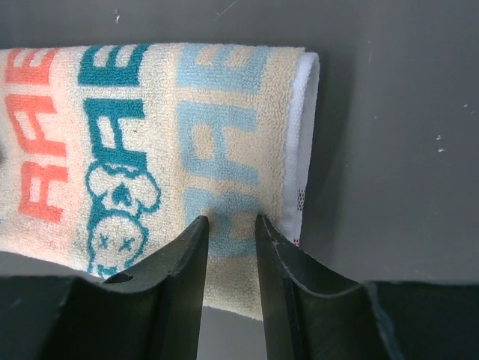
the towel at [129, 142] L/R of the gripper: left
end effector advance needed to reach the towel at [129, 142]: 4 centimetres
